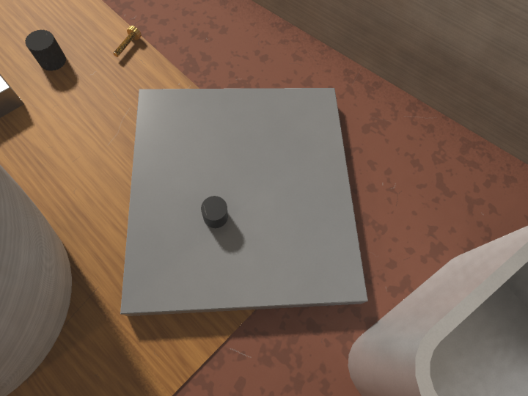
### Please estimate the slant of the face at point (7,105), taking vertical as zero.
0 deg

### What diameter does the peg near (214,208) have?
1.7 cm

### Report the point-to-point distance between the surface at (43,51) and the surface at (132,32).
7.3 cm

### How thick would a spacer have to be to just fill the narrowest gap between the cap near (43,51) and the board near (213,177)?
7.9 cm

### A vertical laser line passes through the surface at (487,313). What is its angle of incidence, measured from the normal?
0 deg

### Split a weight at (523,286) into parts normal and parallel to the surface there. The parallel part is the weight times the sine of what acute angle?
90 deg

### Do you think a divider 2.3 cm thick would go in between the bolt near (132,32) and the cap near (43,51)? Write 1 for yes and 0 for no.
1

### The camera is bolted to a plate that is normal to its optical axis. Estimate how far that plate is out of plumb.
68 deg

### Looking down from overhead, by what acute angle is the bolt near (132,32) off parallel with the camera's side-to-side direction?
64 deg

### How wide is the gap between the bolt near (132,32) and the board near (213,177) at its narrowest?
4.8 cm

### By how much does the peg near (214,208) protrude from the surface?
1.7 cm

